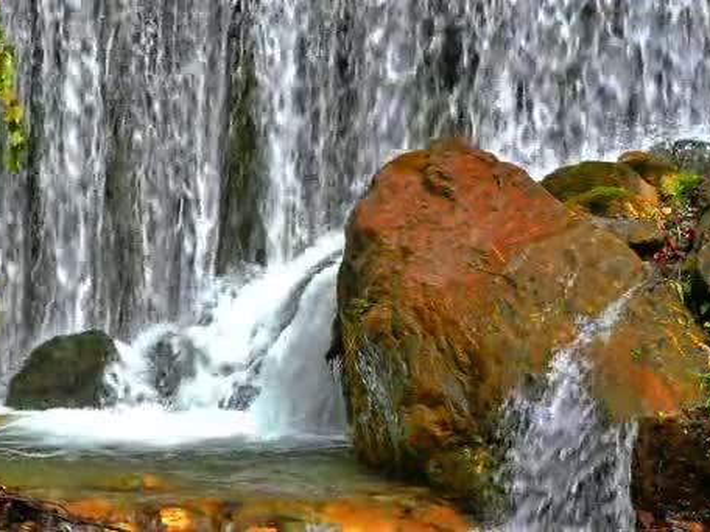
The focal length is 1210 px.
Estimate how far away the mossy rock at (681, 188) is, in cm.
815.6
